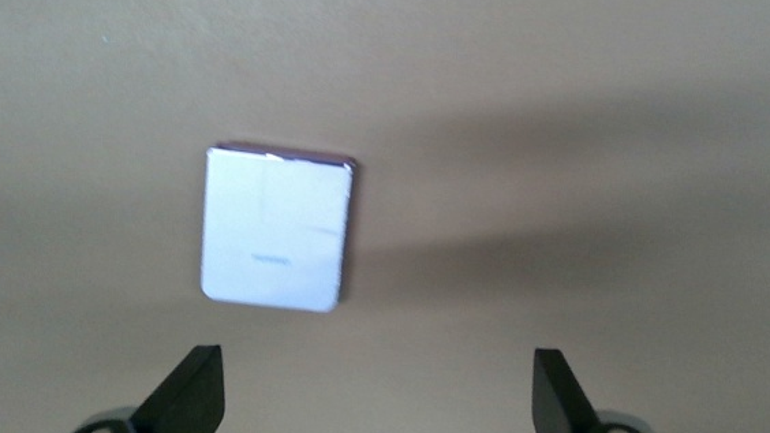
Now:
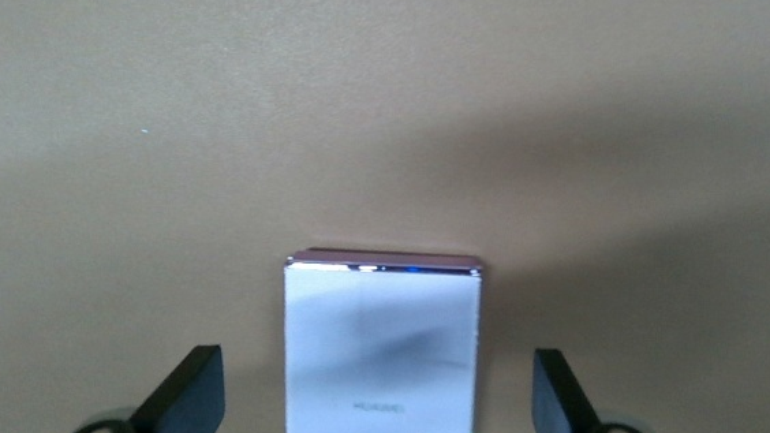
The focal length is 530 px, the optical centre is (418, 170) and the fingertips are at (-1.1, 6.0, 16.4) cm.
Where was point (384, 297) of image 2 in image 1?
[281, 179]
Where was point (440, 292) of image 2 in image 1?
[321, 178]
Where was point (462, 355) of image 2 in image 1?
[334, 226]
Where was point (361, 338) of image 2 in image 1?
[262, 207]
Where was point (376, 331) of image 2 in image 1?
[273, 203]
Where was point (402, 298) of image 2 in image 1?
[294, 180]
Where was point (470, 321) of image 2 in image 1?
[342, 201]
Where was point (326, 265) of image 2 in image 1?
[241, 153]
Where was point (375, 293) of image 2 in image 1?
[274, 176]
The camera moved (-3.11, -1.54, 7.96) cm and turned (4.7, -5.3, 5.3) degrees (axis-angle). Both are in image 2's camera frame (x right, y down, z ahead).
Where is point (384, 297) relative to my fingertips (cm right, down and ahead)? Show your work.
In image 1: (281, 179)
Lens distortion: small
Without the rotation = (281, 179) rotated by (-4.7, 5.3, -5.3) degrees = (335, 232)
Disparity in y = 232 - 297 = -65 px
Pixels from centre = 232 - 170 = 62 px
Depth = (focal length * move down - pixels from centre * move ahead) / disparity = (530 * (-1.54) - 62 * 7.96) / (-65) = (-816.2 - 493.52) / (-65) = -1309.72 / (-65) = 20.1 cm
Right of the camera = (x - centre x) * depth / focal length = (384 - 418) * 20.1 / 530 = -1.3 cm
Down from the camera = (y - centre y) * depth / focal length = (297 - 170) * 20.1 / 530 = 4.8 cm
Offset = (right, down, depth) - fingertips = (-1.3, 4.8, 20.1) - (-1.1, 6.0, 16.4) = (-0.2, -1.2, 3.7) cm
Between the fingers? no
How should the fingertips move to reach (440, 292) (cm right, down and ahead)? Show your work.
In image 1: (321, 178)
Lens distortion: small
Without the rotation = (321, 178) rotated by (-4.7, 5.3, -5.3) degrees = (374, 228)
Disparity in x = 374 - 440 = -66 px
Pixels from centre = 374 - 418 = -44 px
Depth = (focal length * move right - pixels from centre * move ahead) / disparity = (530 * (-3.11) - (-44) * 7.96) / (-66) = (-1648.3 - (-350.24)) / (-66) = -1298.06 / (-66) = 19.7 cm
Right of the camera = (x - centre x) * depth / focal length = (440 - 418) * 19.7 / 530 = 0.8 cm
Down from the camera = (y - centre y) * depth / focal length = (292 - 170) * 19.7 / 530 = 4.5 cm
Offset = (right, down, depth) - fingertips = (0.8, 4.5, 19.7) - (-1.1, 6.0, 16.4) = (1.9, -1.5, 3.3) cm
Between the fingers? no
